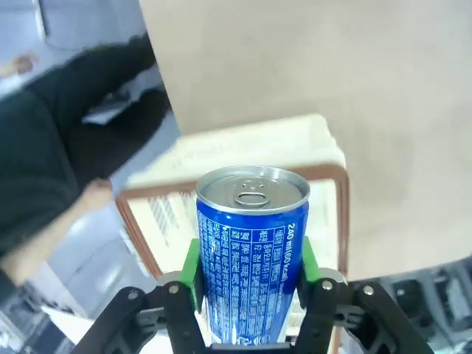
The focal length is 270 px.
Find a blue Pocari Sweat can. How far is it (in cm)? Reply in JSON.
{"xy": [251, 206], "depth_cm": 10.5}
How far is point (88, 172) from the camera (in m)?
0.63
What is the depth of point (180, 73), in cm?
40.8
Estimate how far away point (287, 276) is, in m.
0.11
